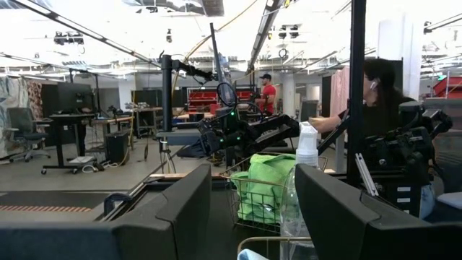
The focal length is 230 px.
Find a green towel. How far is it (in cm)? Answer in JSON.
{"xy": [260, 195], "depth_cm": 52.6}
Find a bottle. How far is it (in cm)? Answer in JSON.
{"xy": [291, 224], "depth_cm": 34.2}
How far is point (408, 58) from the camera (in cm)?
354.4
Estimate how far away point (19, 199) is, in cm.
302.5
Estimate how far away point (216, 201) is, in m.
0.706
